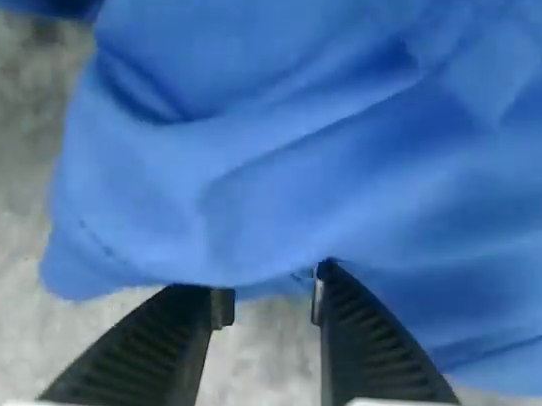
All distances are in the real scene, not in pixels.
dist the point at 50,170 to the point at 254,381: 3.7 inches
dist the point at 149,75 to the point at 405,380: 2.8 inches
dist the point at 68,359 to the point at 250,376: 2.3 inches
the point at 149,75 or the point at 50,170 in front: the point at 149,75
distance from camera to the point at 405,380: 3.4 inches
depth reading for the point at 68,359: 5.8 inches
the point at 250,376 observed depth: 6.0 inches
